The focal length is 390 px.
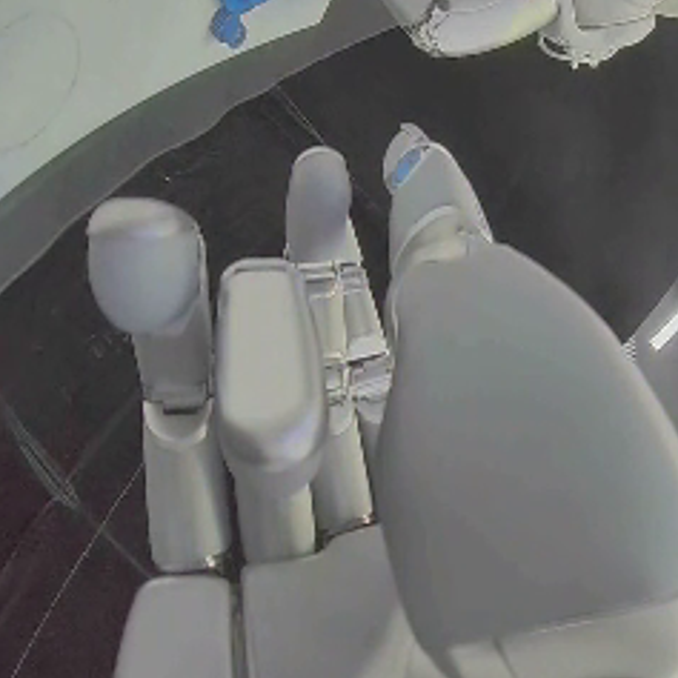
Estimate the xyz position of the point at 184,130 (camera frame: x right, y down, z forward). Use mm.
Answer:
(-148, -145, 325)

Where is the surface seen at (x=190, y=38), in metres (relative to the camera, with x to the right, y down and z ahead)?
(-0.115, -0.163, 0.236)

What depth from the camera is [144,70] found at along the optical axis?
0.222 meters

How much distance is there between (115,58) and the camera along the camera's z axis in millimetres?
192

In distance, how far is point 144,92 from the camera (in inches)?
9.41

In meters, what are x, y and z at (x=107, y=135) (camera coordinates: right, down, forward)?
(-0.169, -0.106, 0.239)

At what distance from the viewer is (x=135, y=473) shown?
28.42 inches

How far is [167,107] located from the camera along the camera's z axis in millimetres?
279

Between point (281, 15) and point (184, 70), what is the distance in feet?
0.368

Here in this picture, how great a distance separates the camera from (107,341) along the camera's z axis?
2.354 feet

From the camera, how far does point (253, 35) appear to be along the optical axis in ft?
0.984

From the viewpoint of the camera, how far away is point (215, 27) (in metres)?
0.237

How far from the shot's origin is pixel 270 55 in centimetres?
35.5
